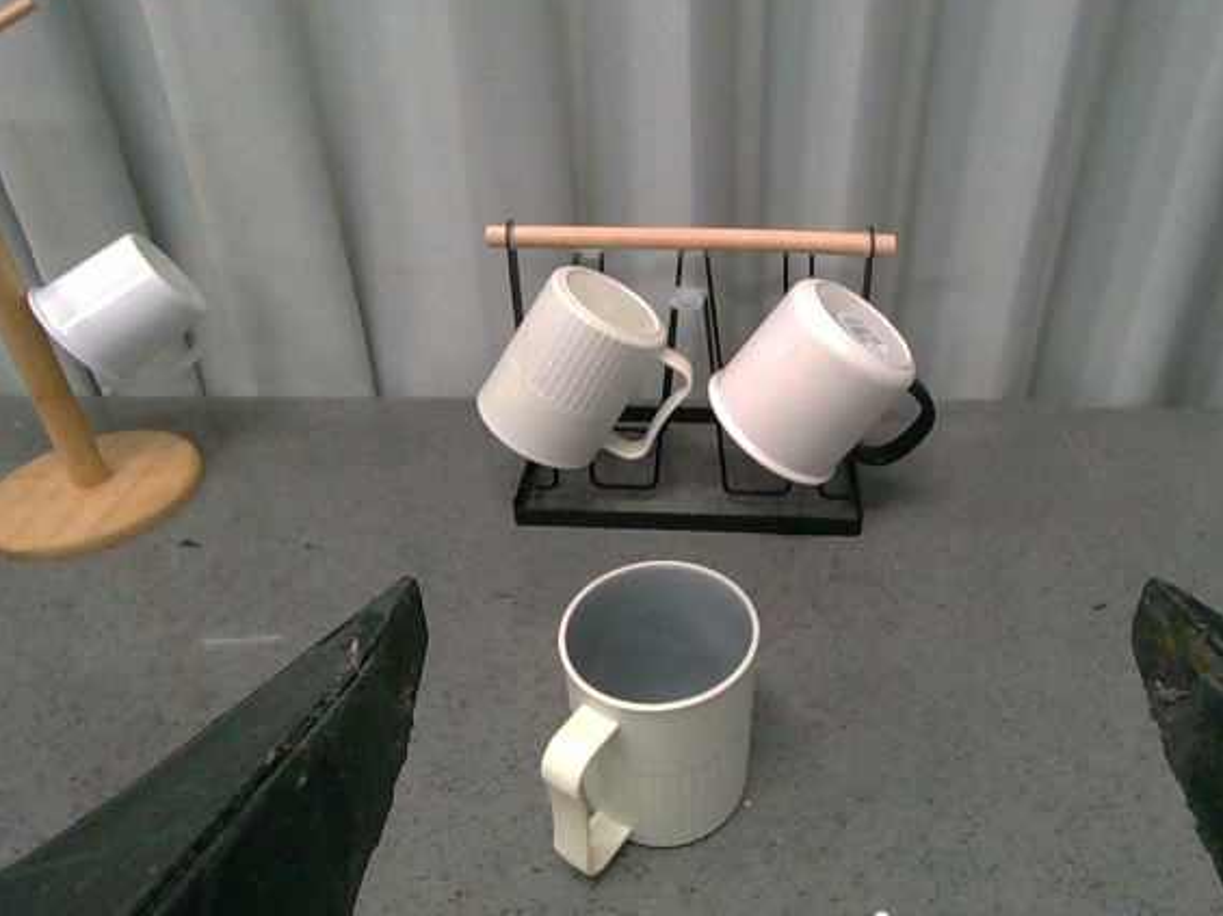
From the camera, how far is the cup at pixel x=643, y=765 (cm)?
34.3

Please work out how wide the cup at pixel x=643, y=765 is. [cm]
7.4

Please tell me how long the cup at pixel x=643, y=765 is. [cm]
12.0

